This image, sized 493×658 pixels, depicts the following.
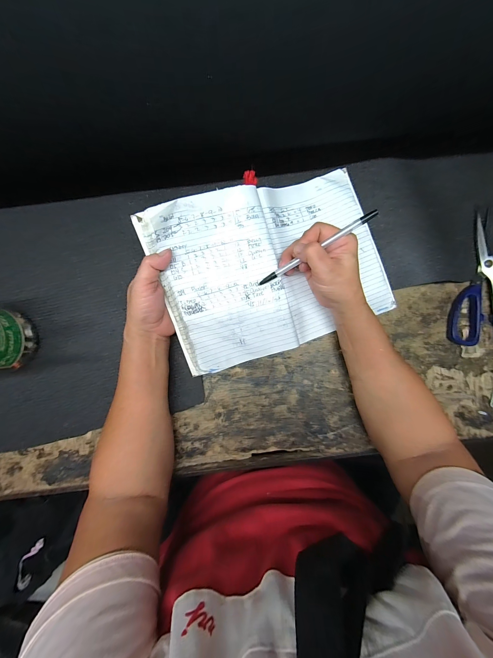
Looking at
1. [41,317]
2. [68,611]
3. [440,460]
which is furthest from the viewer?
[41,317]

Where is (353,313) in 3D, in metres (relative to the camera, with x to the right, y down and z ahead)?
(0.121, -0.017, 0.268)

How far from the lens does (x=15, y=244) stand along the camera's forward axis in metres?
0.337

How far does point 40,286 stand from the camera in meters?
0.328

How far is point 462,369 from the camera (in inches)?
12.57

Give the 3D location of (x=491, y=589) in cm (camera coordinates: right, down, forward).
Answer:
(15.6, 16.6, 15.1)

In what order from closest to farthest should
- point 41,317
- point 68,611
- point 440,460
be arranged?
point 68,611
point 440,460
point 41,317

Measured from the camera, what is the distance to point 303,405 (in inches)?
12.59

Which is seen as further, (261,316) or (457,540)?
(261,316)

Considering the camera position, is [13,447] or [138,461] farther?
[13,447]

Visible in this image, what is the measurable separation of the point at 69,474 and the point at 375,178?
56.3 cm

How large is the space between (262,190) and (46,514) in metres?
0.798

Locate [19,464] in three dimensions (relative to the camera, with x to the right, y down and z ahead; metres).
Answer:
(-0.302, 0.179, 0.313)

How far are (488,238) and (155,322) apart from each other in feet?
1.440

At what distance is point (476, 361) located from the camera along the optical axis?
0.319 meters

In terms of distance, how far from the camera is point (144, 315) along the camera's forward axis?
0.257m

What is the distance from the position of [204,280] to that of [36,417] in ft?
0.975

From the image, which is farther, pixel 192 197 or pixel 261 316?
pixel 261 316

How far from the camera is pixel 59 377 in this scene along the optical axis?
316mm

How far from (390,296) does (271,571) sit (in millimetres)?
318

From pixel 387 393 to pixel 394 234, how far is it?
0.661 ft

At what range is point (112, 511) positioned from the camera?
23.6cm

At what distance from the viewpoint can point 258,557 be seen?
21.3 cm
